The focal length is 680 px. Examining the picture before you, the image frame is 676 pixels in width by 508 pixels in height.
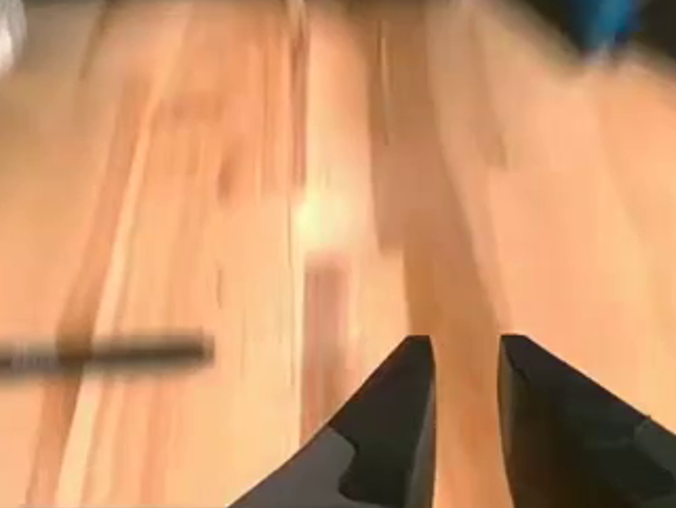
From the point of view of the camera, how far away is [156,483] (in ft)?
0.839

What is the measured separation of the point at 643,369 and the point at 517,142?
0.133m

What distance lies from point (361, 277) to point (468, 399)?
0.072 metres

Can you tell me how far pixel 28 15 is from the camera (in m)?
0.434

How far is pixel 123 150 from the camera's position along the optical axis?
1.178ft

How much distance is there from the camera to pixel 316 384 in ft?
0.894

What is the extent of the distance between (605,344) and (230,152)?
0.202 m

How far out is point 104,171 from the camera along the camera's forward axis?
351mm

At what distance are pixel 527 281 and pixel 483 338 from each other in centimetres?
3.5

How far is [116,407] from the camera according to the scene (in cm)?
27.5

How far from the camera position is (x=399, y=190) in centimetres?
32.7

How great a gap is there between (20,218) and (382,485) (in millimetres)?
317

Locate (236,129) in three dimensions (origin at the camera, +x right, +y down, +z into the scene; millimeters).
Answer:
(-51, -65, 361)

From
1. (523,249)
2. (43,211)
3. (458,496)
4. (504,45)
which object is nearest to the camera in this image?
(458,496)

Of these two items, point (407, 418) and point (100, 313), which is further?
point (100, 313)

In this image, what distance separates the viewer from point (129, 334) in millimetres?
294

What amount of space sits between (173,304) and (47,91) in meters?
0.167

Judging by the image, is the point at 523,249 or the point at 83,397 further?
the point at 523,249

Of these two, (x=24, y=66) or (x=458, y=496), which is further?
(x=24, y=66)

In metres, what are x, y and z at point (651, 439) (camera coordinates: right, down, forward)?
(0.032, 0.019, 0.067)

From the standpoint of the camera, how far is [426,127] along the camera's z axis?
0.351 meters

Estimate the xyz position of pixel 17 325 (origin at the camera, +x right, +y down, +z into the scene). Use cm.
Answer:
(-13.3, 3.0, 30.2)

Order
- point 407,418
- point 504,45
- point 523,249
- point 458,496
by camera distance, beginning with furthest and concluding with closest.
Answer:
point 504,45 > point 523,249 > point 458,496 > point 407,418
